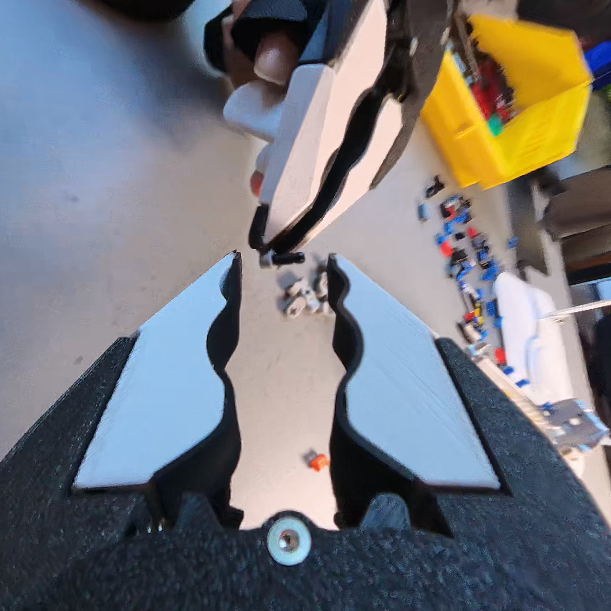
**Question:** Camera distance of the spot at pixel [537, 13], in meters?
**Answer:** 0.165

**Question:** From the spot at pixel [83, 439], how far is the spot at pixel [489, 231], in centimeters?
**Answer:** 48.3

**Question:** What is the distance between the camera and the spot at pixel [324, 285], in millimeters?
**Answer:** 250

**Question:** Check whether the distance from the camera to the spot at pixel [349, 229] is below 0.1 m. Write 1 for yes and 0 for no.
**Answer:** 0

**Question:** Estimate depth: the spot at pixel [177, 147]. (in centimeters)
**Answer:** 20.5

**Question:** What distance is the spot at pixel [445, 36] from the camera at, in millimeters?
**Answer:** 193

